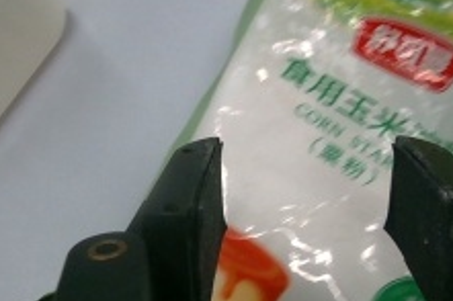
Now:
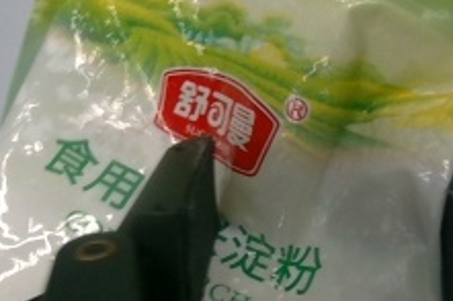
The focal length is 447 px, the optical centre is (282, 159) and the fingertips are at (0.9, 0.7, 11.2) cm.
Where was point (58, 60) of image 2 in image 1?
[289, 2]
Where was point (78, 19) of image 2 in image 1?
out of view
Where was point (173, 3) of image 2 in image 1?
out of view
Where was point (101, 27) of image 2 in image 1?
out of view
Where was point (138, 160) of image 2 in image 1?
[341, 74]
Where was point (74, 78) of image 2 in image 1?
[300, 16]
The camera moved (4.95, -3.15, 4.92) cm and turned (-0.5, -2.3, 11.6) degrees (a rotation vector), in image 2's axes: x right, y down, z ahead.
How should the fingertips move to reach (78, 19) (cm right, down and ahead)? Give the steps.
In image 1: out of view, so can't triangulate
Depth ≈ 12.0 cm
Right of the camera = (x − centre x) × depth ÷ focal length = (78 − 282) × 12.0 ÷ 447 = -5.5 cm
Down from the camera = (y − centre y) × depth ÷ focal length = (19 − 159) × 12.0 ÷ 447 = -3.8 cm
From the fingertips = (right, down, depth) − fingertips = (-5.5, -3.8, 12.0) − (0.9, 0.7, 11.2) = (-6.4, -4.5, 0.8) cm
Would the fingertips close on that exact spot? no
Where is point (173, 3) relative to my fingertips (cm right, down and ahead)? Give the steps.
In image 1: out of view, so can't triangulate
Depth ≈ 11.1 cm
Right of the camera = (x − centre x) × depth ÷ focal length = (173 − 282) × 11.1 ÷ 447 = -2.7 cm
Down from the camera = (y − centre y) × depth ÷ focal length = (3 − 159) × 11.1 ÷ 447 = -3.9 cm
From the fingertips = (right, down, depth) − fingertips = (-2.7, -3.9, 11.1) − (0.9, 0.7, 11.2) = (-3.6, -4.6, -0.1) cm
Would the fingertips close on that exact spot? no
